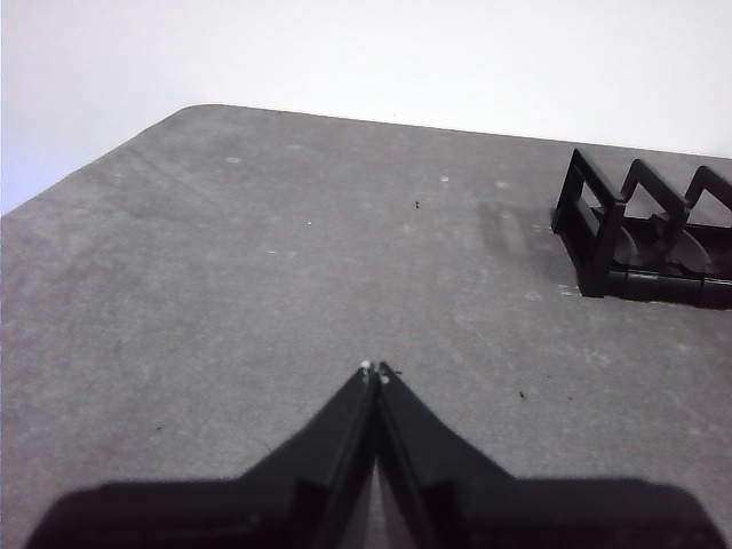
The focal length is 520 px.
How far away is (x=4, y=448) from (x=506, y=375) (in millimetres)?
269

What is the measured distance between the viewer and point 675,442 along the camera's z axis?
283 mm

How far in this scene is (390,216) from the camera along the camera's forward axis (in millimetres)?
495

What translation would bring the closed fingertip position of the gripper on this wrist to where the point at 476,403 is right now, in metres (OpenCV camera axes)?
(0.058, 0.047, 0.166)

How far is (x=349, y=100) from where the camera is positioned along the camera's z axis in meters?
0.735

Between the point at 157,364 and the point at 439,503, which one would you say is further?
the point at 157,364

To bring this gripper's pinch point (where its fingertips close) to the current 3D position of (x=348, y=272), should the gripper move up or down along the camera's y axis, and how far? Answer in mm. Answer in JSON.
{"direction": "up", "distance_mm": 29}

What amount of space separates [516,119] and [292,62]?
322 millimetres

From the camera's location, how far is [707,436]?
287 millimetres

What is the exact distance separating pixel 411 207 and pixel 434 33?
12.05 inches

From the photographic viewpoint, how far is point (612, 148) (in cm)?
74.3

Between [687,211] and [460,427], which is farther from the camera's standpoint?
[687,211]

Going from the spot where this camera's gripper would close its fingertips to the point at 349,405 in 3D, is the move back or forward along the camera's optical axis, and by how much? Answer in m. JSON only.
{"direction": "back", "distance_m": 0.028}

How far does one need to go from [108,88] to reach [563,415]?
74.7cm

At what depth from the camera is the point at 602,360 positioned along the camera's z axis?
1.111ft

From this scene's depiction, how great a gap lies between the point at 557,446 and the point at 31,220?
0.433m

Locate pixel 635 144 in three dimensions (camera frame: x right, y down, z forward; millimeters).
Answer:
(374, -188, 750)

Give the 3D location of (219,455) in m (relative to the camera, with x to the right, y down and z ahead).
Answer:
(-0.076, 0.088, 0.255)

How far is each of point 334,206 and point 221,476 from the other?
0.304 meters

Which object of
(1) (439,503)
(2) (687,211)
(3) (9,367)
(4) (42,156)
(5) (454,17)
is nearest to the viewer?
(1) (439,503)

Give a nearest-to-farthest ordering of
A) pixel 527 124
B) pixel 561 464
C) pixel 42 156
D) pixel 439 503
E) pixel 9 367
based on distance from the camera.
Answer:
pixel 439 503
pixel 561 464
pixel 9 367
pixel 527 124
pixel 42 156

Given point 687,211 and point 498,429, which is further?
point 687,211

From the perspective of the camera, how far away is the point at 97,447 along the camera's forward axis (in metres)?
0.253

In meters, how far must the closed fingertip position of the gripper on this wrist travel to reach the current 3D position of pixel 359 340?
0.204

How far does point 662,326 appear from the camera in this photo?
1.232 ft

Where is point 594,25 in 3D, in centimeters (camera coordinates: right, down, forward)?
(28.2, -32.1, 67.2)

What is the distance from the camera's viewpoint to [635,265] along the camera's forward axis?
1.330 feet
